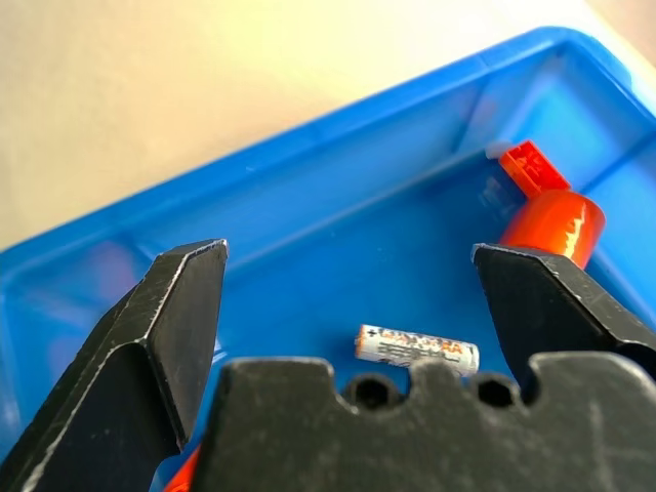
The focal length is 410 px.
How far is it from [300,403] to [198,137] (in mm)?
193

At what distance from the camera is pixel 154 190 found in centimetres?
12.3

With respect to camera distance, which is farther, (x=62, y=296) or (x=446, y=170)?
(x=446, y=170)

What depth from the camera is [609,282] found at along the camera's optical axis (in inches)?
7.04

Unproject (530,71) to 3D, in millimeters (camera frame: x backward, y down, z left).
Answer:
(-156, -68, -81)

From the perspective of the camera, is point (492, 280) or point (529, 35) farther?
point (529, 35)

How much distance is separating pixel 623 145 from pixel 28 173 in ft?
0.908

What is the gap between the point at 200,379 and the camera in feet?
0.243

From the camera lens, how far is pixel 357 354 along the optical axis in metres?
0.160

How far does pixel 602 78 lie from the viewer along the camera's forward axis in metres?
0.154

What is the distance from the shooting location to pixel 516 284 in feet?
0.264

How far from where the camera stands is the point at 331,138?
5.11 inches

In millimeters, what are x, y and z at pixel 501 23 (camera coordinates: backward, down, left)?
(-250, -139, -112)

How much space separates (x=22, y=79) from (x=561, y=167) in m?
0.294

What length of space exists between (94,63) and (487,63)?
0.219 metres

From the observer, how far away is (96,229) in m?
0.118

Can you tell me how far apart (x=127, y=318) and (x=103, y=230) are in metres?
0.068

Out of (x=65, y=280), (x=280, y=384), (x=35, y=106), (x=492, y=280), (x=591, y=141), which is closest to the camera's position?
(x=280, y=384)

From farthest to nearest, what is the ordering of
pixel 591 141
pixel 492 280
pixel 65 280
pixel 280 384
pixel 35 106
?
pixel 35 106
pixel 591 141
pixel 65 280
pixel 492 280
pixel 280 384

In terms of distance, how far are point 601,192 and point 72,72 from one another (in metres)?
0.286

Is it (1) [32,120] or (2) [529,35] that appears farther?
(1) [32,120]

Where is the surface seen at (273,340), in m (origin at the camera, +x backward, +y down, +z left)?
(-0.169, 0.040, 0.021)

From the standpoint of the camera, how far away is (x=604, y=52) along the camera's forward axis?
0.154 meters
